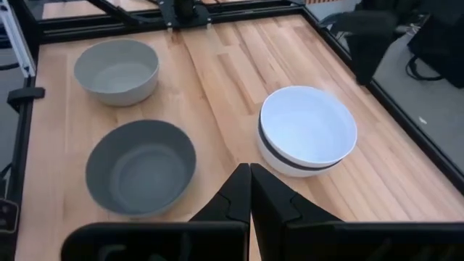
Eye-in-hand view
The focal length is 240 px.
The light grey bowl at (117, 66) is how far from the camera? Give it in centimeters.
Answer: approx. 52.7 cm
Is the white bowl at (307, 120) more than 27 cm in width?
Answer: no
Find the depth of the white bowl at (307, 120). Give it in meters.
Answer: approx. 0.461 m
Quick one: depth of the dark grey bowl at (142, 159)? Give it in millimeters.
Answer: approx. 413 mm
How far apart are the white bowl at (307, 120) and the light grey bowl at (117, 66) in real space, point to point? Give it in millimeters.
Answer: approx. 428 mm
